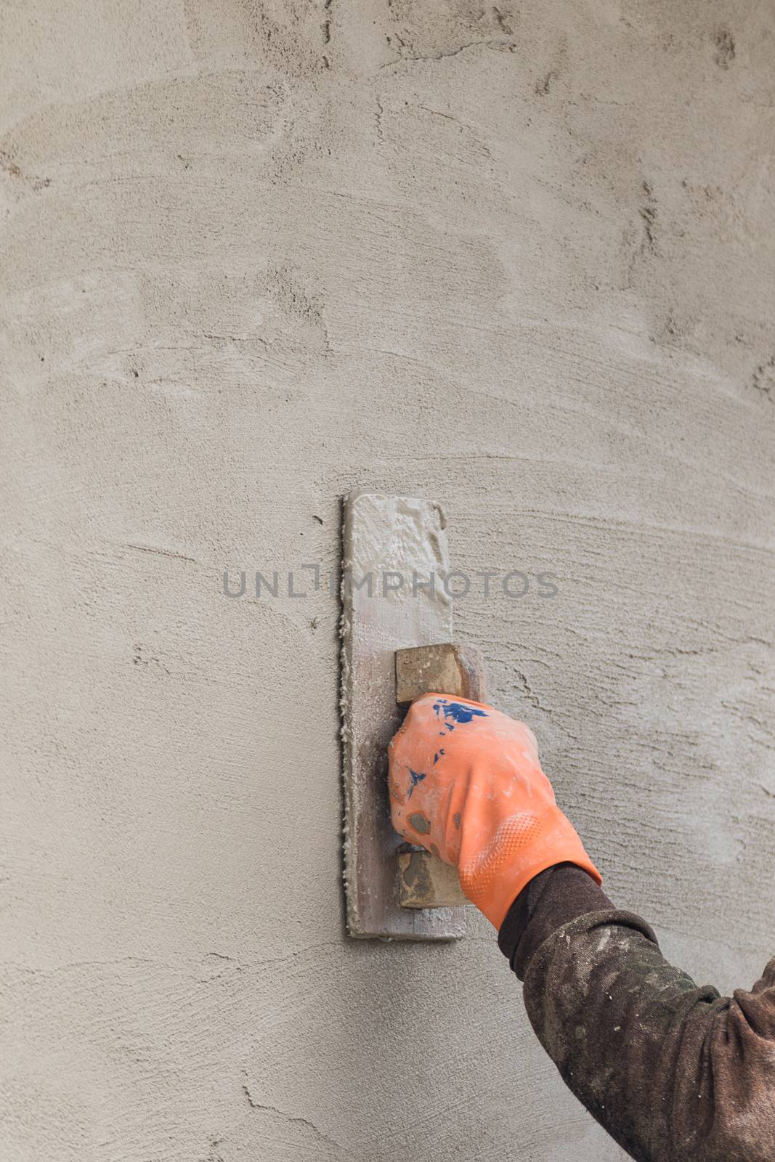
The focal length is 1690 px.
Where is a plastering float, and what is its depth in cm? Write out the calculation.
Location: (373, 710)
Endpoints: (394, 497), (394, 937)
Apparent size = 937 - 497 = 440 px
True size ≈ 28.7 cm
Depth = focal length · true size / apparent size = 1690 · 28.7 / 440 = 110.2 cm
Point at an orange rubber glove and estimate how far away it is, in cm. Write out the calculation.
Location: (479, 799)
Endpoints: (412, 706), (532, 877)
Apparent size = √((532 - 412)² + (877 - 706)²) = 209 px
True size ≈ 12.6 cm
Depth = focal length · true size / apparent size = 1690 · 12.6 / 209 = 101.9 cm
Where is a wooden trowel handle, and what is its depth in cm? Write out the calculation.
Location: (409, 687)
Endpoints: (425, 905), (439, 645)
Apparent size = √((439 - 425)² + (905 - 645)²) = 260 px
True size ≈ 16.6 cm
Depth = focal length · true size / apparent size = 1690 · 16.6 / 260 = 107.9 cm
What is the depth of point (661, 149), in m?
1.320
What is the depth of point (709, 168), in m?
1.347
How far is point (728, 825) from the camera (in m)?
1.274
